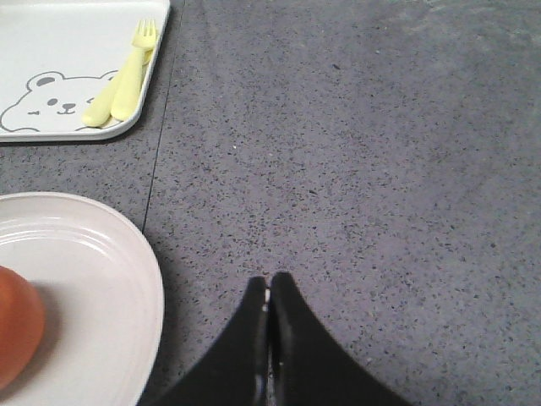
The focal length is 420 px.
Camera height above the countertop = 0.236 meters
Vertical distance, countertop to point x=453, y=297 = 0.000 meters
